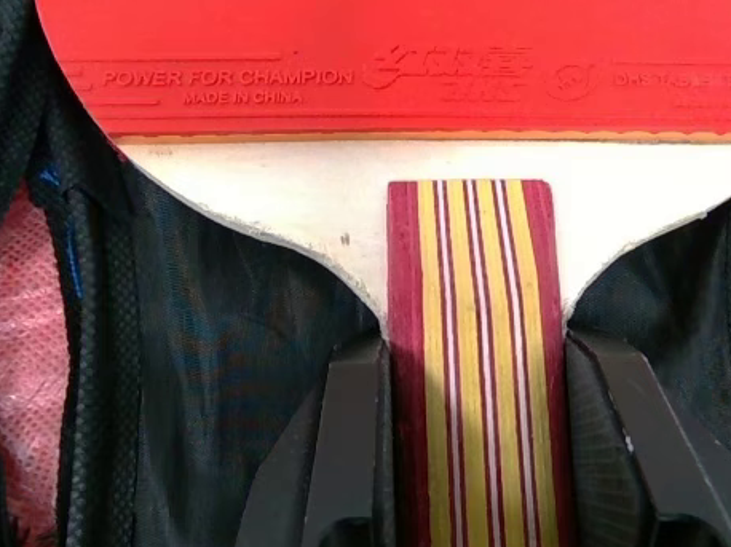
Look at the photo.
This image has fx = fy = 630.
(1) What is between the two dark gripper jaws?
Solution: The paddle's striped handle
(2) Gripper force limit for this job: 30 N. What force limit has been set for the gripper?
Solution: The gripper force limit is set to 30 N.
(3) Along the viewing direction, how far away is the striped paddle handle seen at <470, 385>?
Solution: 3.2 in
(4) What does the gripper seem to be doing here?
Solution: Gripping a table tennis paddle
(5) If I'm looking through this camera, how far away is the surface at <476, 520>?
Solution: 3.0 in
(6) Say the depth of the surface at <698, 204>.
Solution: 3.9 in
(7) Depth reading at the surface at <192, 458>?
Solution: 4.1 in
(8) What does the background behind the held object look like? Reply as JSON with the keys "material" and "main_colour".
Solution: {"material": "fabric", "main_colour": "black"}
